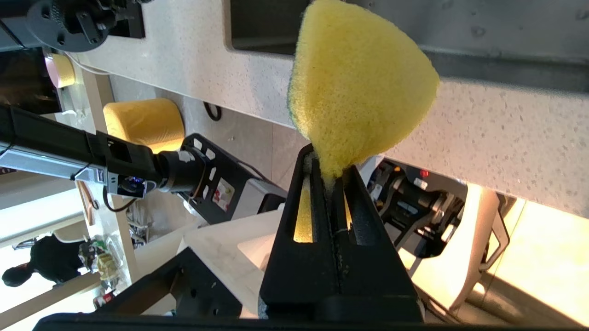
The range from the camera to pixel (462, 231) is 92 cm.
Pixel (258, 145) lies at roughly 179 cm from the camera.
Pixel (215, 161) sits 63 cm from the camera.
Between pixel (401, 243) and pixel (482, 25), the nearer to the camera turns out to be pixel (482, 25).
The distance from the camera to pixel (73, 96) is 111 cm.
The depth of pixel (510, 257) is 108 cm.
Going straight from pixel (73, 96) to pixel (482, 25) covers 132 cm.
